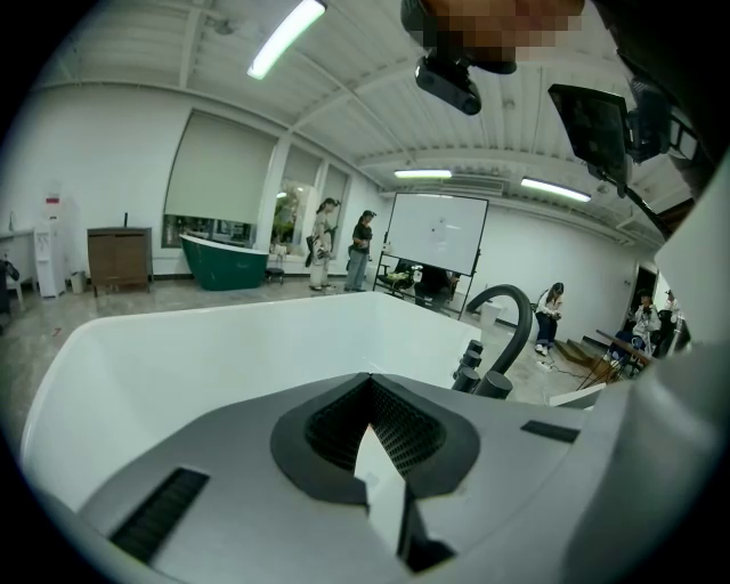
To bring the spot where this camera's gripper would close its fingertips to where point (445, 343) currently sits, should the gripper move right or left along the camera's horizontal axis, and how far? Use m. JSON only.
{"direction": "right", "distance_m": 0.416}

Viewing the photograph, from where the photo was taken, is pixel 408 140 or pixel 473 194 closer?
pixel 408 140

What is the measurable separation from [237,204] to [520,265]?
18.166 ft

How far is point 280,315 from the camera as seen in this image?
2.035 feet

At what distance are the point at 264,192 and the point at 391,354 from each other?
3.126 metres

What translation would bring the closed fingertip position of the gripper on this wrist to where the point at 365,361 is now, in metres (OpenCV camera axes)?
(-0.021, 0.432, 1.020)

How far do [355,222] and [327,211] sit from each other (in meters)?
1.679

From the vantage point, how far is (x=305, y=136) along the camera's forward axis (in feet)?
7.544

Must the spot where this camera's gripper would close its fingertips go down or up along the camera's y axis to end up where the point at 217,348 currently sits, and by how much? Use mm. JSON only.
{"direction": "down", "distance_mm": 140}

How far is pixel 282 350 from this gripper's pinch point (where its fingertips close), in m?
0.675

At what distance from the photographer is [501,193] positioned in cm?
261.0

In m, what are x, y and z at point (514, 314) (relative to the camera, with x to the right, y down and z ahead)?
(3.220, 0.528, 3.081)

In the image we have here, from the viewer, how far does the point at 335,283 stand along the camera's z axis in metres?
3.636

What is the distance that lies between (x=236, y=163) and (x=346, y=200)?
237.7cm

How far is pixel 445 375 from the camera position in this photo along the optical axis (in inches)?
33.72

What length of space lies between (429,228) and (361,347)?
1.614 metres

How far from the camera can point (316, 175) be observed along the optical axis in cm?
305.6

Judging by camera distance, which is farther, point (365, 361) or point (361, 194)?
point (361, 194)

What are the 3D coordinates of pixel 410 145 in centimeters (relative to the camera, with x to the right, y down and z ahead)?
(74.9, -255.9, 247.2)

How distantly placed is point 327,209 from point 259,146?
163.1 centimetres

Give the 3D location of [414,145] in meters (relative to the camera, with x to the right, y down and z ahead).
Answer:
(0.823, -2.537, 2.440)

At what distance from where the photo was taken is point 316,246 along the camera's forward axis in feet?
8.300

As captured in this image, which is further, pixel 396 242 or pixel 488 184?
pixel 488 184

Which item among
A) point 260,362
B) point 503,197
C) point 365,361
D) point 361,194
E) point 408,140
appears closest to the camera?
point 260,362

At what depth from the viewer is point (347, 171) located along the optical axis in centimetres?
346.8

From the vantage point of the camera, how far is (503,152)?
176.1 centimetres

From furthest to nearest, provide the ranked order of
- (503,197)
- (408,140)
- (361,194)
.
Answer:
(361,194)
(503,197)
(408,140)
